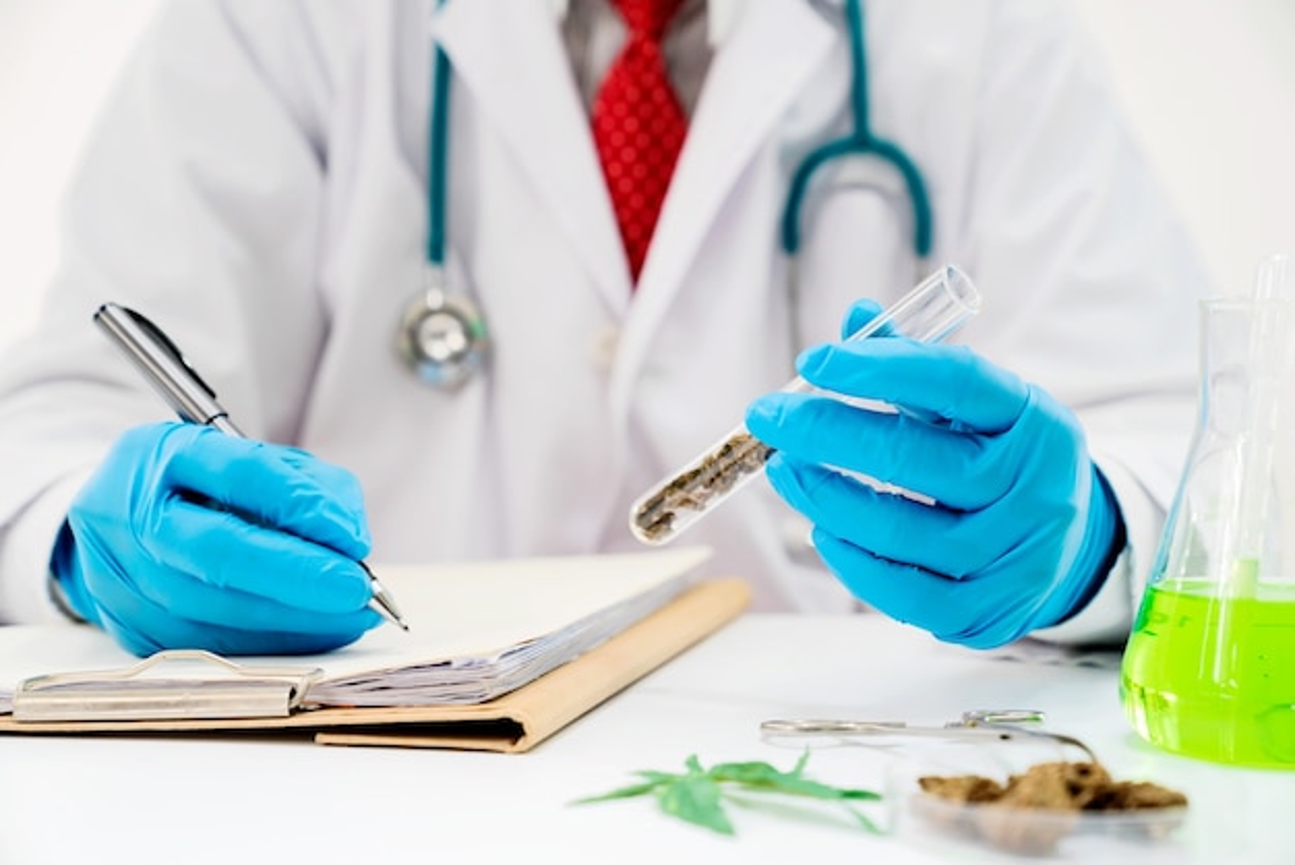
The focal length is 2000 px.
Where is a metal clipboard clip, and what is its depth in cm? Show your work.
Location: (166, 692)
Edge pixels: (13, 700), (319, 675)
Size in pixels = √((319 − 13)² + (700 − 675)²) = 307 px
Physical size ≈ 9.8 cm
Distance from the camera = focal length × physical size ÷ size in pixels = 2000 × 9.8 ÷ 307 = 63.8 cm
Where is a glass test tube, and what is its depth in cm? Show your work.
Location: (749, 452)
Edge pixels: (634, 534), (969, 278)
Size in pixels = √((969 − 634)² + (534 − 278)²) = 422 px
Physical size ≈ 14.3 cm
Distance from the camera = focal length × physical size ÷ size in pixels = 2000 × 14.3 ÷ 422 = 67.8 cm
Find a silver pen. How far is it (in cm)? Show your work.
Location: (191, 398)
Edge pixels: (104, 307), (406, 630)
Size in pixels = √((406 − 104)² + (630 − 307)²) = 442 px
Physical size ≈ 15.7 cm
Distance from the camera = focal length × physical size ÷ size in pixels = 2000 × 15.7 ÷ 442 = 71.0 cm
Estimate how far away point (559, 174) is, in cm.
94.6
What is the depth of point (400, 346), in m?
0.971
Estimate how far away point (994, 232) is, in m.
0.961
